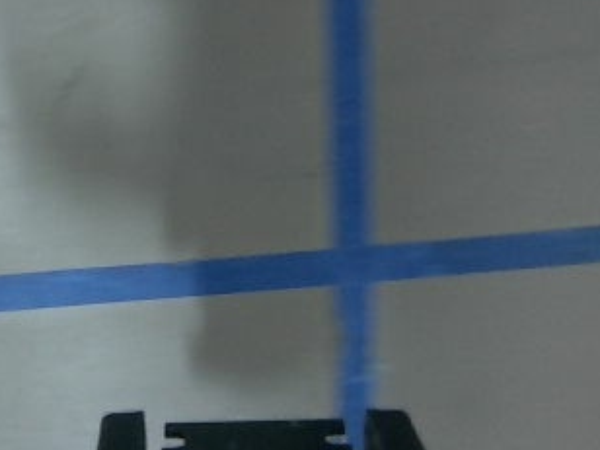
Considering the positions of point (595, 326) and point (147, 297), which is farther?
point (595, 326)

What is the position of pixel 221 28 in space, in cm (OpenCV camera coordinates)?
(-1.9, -4.8, 21.7)

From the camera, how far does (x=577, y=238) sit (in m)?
0.249

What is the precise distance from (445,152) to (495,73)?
0.023m

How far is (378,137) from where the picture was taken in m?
0.232

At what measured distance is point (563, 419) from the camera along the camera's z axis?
0.265 m

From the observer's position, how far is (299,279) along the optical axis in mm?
240

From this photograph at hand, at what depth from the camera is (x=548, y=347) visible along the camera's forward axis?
0.257 meters

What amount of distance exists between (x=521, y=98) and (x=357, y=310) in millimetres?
69

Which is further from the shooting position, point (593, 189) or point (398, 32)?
point (593, 189)

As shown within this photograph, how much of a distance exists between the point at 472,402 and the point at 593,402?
33mm

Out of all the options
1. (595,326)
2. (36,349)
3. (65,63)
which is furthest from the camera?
(595,326)

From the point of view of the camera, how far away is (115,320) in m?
0.236

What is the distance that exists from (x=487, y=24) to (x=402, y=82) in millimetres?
25

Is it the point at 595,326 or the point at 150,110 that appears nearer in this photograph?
the point at 150,110

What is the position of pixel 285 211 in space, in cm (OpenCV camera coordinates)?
(-0.4, -0.4, 23.4)

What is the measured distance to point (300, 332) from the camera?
245mm

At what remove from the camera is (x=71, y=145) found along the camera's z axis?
22.0 centimetres

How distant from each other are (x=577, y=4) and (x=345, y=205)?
2.96 inches

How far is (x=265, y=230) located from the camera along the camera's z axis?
0.770 ft

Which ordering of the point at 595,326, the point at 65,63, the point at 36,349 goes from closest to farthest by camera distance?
the point at 65,63
the point at 36,349
the point at 595,326

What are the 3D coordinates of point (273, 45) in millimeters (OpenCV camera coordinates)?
(-6, -44, 220)

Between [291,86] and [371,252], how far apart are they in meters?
0.049
